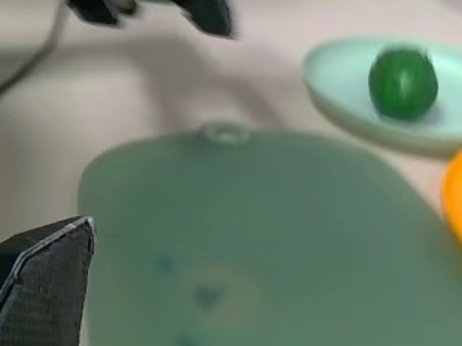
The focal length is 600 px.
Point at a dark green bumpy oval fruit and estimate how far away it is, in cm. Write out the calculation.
Pixel: (403, 81)
Edge pixels: (370, 83), (437, 83)
Apparent span = 437 - 370 = 67 px
Physical span ≈ 5.0 cm
Depth = focal length · physical span / apparent span = 600 · 5.0 / 67 = 44.8 cm
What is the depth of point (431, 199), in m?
0.374
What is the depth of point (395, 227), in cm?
34.0
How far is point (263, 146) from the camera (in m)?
0.405
